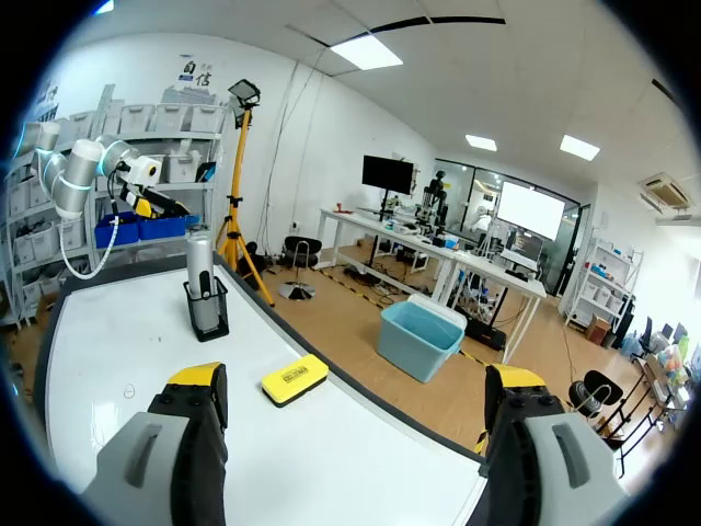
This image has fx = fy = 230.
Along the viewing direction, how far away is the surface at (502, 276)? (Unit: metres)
about 1.43 m
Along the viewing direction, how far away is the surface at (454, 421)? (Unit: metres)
about 1.06 m
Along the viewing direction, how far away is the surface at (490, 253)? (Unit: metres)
about 2.40 m
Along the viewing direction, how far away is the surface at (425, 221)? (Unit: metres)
about 3.07 m
